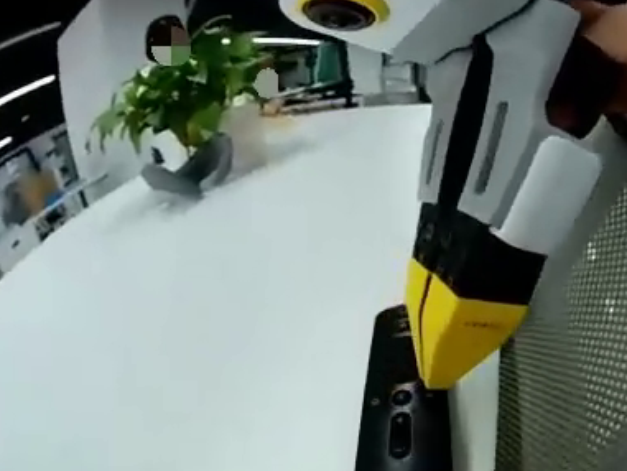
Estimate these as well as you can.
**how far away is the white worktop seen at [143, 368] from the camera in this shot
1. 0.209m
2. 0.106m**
1

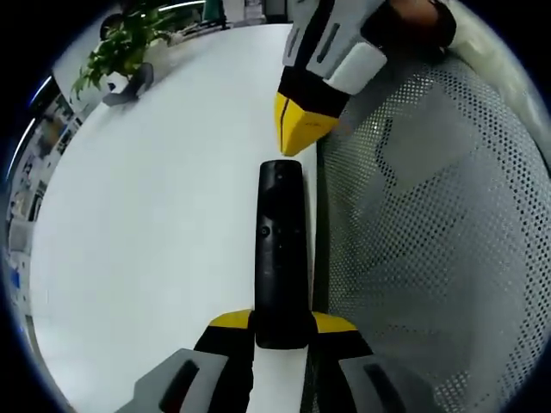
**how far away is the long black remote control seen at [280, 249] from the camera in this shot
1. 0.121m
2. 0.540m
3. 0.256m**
1

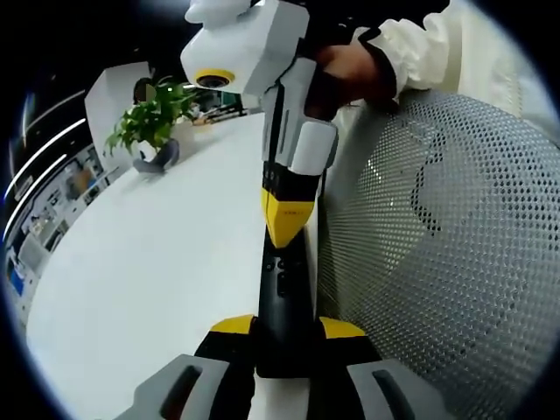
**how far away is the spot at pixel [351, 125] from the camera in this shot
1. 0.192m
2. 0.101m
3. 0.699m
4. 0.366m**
1

